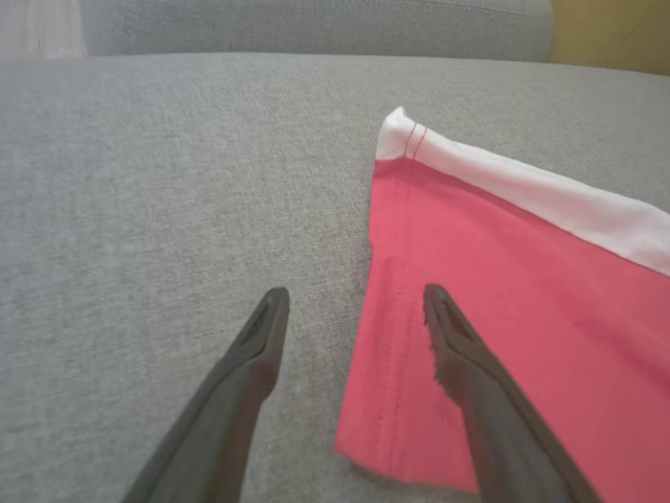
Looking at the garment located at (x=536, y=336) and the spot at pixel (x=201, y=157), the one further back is the spot at pixel (x=201, y=157).
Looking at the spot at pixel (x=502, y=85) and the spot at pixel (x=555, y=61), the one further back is the spot at pixel (x=555, y=61).
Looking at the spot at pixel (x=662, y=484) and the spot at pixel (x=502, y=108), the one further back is the spot at pixel (x=502, y=108).
